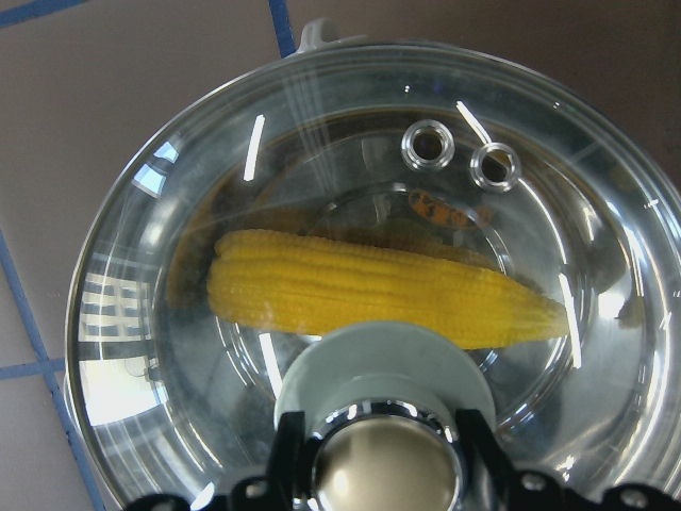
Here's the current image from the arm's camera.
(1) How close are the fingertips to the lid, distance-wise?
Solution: 5.0 in.
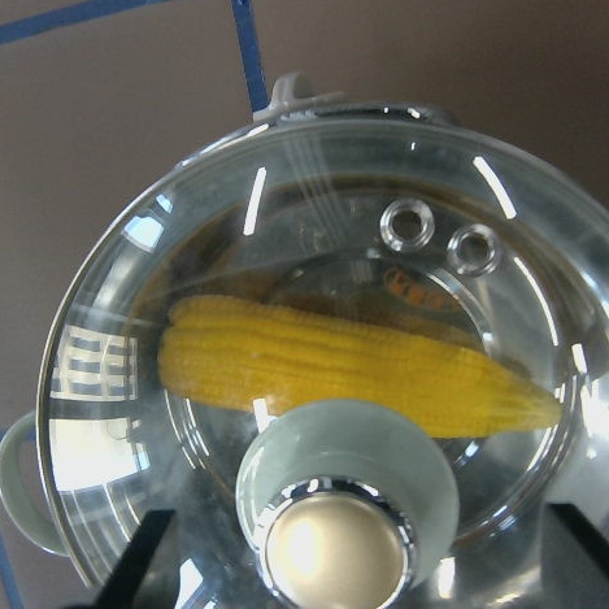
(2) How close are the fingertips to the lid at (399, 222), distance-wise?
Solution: 4.8 in.
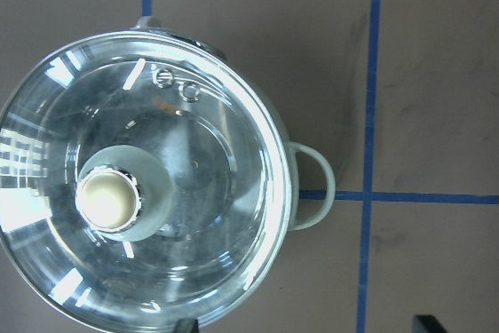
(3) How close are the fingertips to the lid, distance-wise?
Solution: 6.1 in.
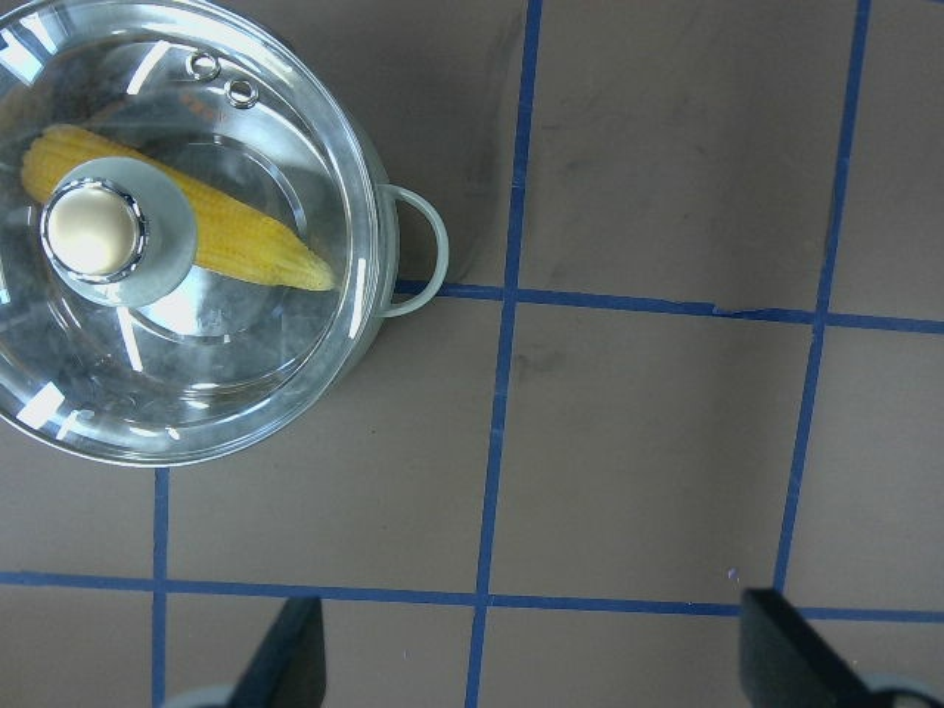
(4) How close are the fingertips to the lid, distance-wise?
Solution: 15.3 in.
